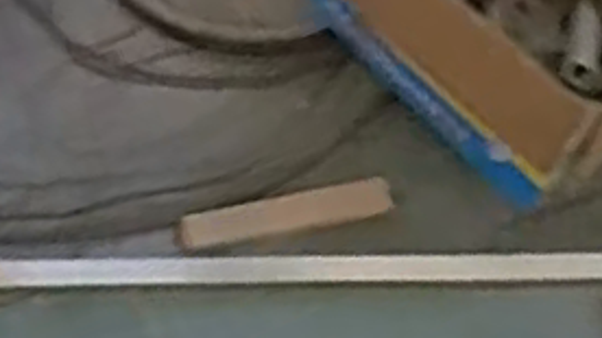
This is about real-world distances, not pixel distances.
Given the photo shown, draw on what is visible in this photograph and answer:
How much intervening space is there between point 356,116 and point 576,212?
251mm

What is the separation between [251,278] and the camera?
1.23m

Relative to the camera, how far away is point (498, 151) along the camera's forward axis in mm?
1205

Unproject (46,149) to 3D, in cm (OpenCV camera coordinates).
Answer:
(-26.0, -2.1, 129.7)

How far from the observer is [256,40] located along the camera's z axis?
132.1cm

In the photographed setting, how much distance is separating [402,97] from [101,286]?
354 millimetres

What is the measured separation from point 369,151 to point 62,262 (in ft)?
1.06

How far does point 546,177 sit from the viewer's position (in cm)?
116.9

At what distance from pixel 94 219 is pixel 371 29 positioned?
0.34 meters

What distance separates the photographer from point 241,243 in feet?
4.10

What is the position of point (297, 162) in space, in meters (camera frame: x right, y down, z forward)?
(-0.003, -0.007, 1.277)

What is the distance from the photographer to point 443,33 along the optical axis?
1.23m

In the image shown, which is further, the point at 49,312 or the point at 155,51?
the point at 155,51

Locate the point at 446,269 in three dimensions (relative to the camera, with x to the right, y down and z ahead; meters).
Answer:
(0.142, 0.098, 1.210)

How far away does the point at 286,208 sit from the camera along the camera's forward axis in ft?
4.14

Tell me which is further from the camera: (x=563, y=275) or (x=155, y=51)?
(x=155, y=51)

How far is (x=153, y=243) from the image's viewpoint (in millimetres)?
1255

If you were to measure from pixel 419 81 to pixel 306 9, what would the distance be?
147 mm

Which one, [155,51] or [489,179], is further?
[155,51]

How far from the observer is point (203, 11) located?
1328 mm

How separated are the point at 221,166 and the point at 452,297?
10.86 inches
